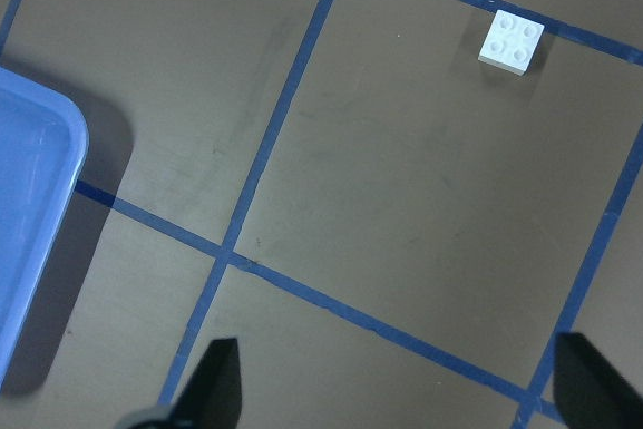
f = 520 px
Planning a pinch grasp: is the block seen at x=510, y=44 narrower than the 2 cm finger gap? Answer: No
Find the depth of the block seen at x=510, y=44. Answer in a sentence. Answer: The estimated depth of the block seen at x=510, y=44 from the camera is 33.7 cm.
